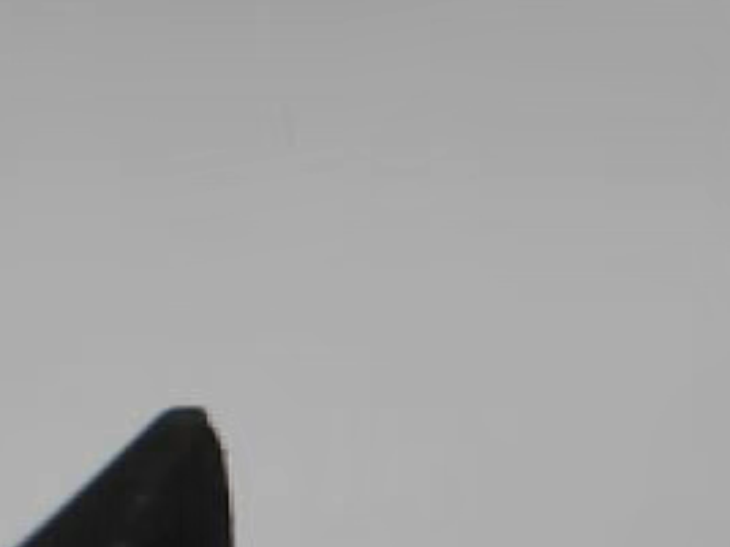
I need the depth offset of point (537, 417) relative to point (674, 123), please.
Roughly -6.0 centimeters

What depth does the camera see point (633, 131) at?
Roughly 43.3 centimeters

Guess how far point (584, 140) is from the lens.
Roughly 43.3 centimeters

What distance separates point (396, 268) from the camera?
Roughly 40.8 centimeters

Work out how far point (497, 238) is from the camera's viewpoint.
Roughly 41.2 centimeters

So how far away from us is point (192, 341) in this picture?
Roughly 39.9 centimeters

